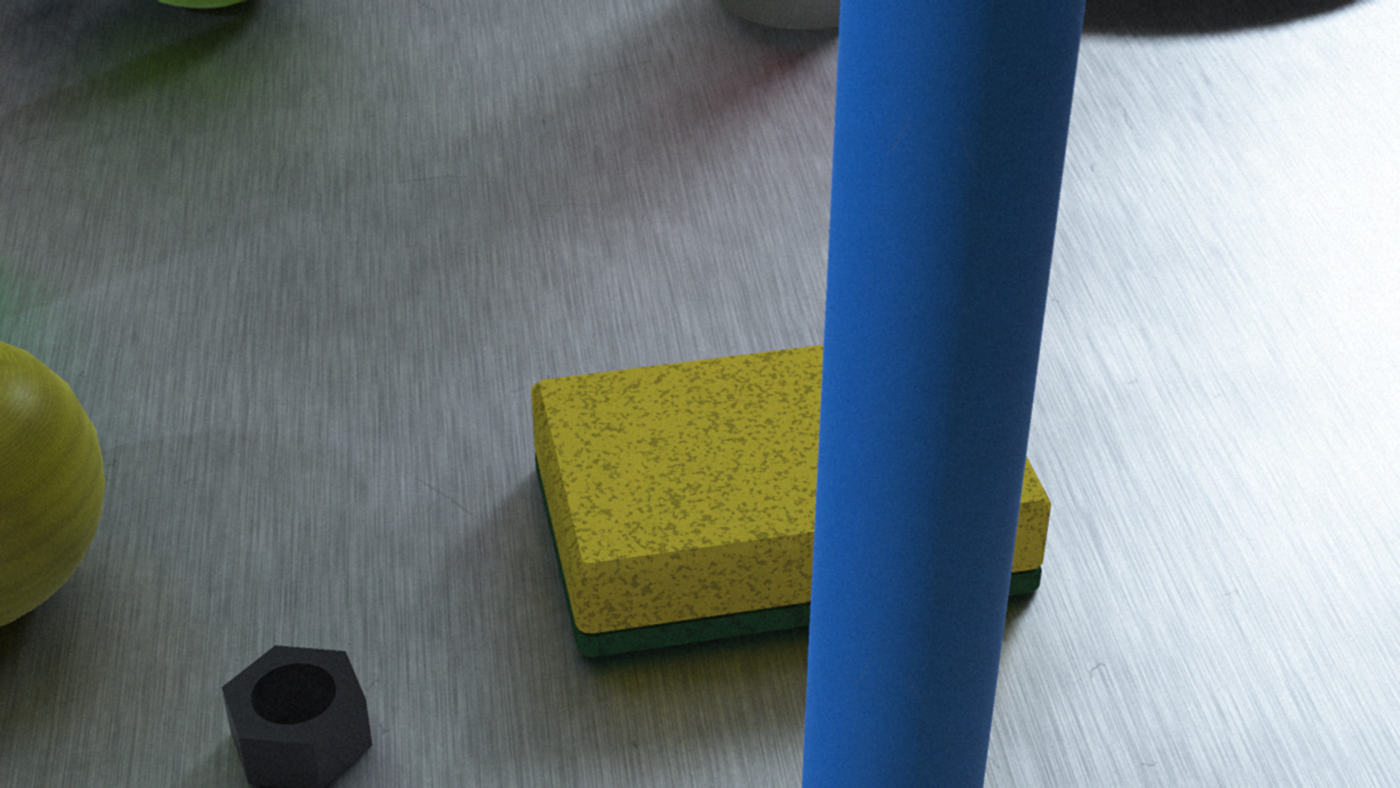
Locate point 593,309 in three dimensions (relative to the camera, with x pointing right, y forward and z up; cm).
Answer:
(-2.8, 53.8, 2.2)

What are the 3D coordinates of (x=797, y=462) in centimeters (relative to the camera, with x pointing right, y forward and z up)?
(2.1, 44.8, -1.5)

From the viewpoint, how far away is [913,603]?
0.789 ft

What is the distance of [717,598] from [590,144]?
210mm

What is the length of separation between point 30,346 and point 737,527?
0.675ft

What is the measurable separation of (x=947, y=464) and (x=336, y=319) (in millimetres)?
332

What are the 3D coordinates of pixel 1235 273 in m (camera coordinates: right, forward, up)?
(0.144, 0.552, 0.032)

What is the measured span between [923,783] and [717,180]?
34.8cm

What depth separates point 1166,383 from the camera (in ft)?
1.686

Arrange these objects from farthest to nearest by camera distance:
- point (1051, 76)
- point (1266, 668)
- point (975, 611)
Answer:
point (1266, 668)
point (975, 611)
point (1051, 76)

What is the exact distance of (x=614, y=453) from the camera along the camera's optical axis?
17.74 inches

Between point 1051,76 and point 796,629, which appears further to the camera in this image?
point 796,629

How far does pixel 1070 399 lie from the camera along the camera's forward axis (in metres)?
0.509

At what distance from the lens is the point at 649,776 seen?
1.350ft

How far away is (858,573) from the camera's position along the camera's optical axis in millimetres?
241

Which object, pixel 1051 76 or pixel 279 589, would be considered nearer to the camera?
pixel 1051 76

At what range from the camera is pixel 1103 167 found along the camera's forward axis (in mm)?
595

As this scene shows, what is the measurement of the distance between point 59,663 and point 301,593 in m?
0.053

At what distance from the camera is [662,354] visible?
20.59 inches

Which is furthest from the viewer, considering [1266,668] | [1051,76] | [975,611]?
[1266,668]

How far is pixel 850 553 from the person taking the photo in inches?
9.45

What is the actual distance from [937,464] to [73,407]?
0.853 ft
